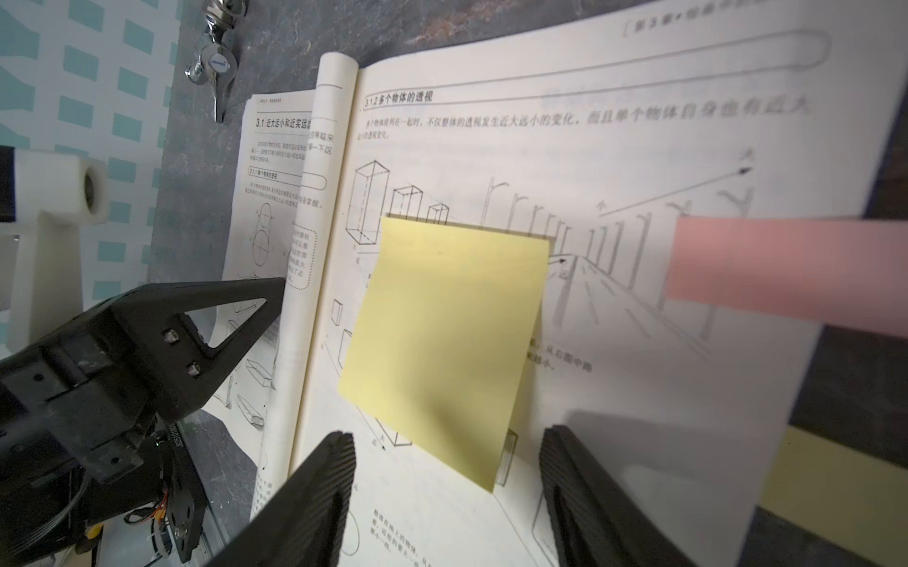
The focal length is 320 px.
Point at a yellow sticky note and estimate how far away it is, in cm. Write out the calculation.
Position in the image: (447, 333)
Edges: (414, 444), (471, 225)
Apparent size = sqrt((471 - 414)**2 + (444 - 225)**2) = 226 px
Actual size ~ 8.5 cm
Distance = focal length * actual size / apparent size = 320 * 8.5 / 226 = 12.0 cm
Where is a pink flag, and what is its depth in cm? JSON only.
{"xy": [786, 270], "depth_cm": 7.5}
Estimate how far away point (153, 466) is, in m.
0.331
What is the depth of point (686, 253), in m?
0.086
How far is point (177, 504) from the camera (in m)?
0.324
